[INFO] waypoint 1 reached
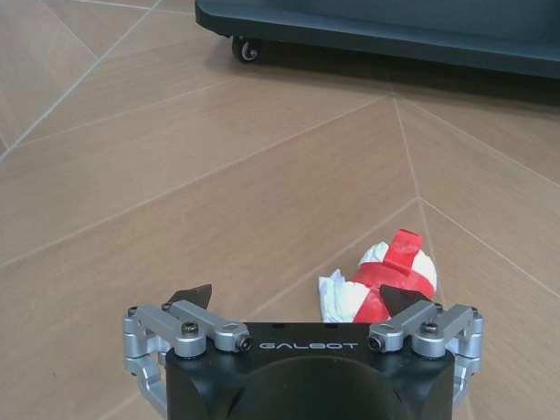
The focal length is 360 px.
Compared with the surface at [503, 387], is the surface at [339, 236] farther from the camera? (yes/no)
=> yes
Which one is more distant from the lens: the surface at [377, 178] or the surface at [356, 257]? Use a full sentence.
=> Between the surface at [377, 178] and the surface at [356, 257], the more distant from the lens is the surface at [377, 178].
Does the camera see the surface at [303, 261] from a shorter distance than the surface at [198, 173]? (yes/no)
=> yes
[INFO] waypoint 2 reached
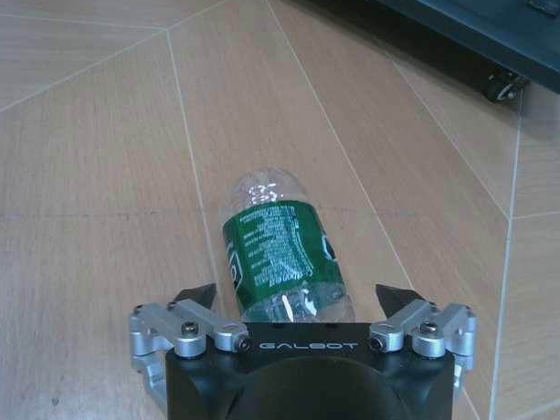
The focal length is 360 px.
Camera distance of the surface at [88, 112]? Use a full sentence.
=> In camera coordinates, the surface at [88, 112] has a depth of 0.286 m.
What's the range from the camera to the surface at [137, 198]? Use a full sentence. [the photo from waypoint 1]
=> The surface at [137, 198] has a depth from the camera of 0.312 m.
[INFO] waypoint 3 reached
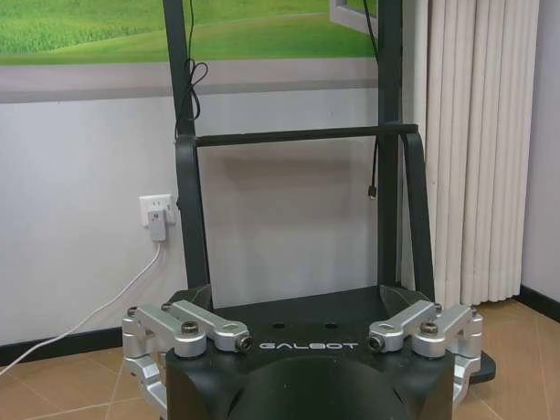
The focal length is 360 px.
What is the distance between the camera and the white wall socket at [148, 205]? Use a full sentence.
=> The z-distance from the camera to the white wall socket at [148, 205] is 0.963 m.
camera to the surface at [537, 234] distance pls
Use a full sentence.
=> The camera is separated from the surface at [537, 234] by 1.071 m.
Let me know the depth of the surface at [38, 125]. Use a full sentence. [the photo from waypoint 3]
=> The camera sees the surface at [38, 125] at a depth of 0.868 m.
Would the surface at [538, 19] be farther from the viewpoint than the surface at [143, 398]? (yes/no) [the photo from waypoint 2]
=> yes
